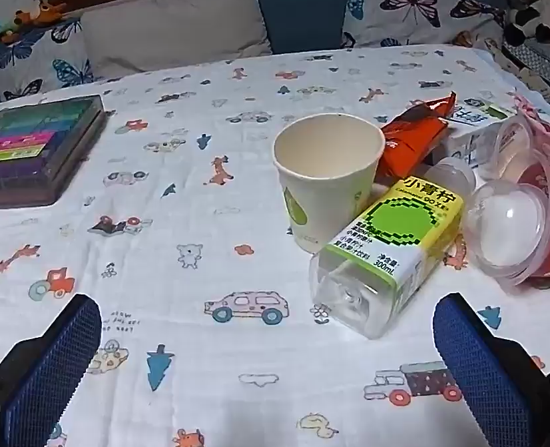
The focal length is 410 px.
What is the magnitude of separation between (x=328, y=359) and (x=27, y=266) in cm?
26.0

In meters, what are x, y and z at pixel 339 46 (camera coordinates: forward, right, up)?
(1.303, 0.225, 0.603)

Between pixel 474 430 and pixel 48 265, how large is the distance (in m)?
0.333

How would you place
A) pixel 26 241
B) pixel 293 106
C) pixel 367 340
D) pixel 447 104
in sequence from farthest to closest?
pixel 293 106, pixel 26 241, pixel 447 104, pixel 367 340

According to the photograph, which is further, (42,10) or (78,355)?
(42,10)

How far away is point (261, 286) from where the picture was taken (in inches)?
11.04

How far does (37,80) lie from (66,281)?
1.254 meters

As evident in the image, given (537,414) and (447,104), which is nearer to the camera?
(537,414)

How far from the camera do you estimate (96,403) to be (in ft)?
0.699

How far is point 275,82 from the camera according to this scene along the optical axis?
57.1cm

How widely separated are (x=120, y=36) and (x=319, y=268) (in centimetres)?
120.2

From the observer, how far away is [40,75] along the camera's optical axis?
1201 millimetres

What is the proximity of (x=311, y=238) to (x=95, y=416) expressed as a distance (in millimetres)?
185

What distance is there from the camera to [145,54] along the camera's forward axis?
3.798ft

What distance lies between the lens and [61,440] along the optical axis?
0.192 meters

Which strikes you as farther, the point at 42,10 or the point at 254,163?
the point at 42,10

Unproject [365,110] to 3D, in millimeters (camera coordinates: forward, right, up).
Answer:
(475, 111, 134)

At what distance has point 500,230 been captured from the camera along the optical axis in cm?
24.3

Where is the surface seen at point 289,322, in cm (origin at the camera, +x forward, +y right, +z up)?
(25.5, 1.0, -6.3)

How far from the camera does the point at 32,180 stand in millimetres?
370

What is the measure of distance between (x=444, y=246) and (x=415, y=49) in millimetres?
533

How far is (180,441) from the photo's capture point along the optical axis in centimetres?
19.6

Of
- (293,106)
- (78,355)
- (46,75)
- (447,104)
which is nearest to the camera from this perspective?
(78,355)
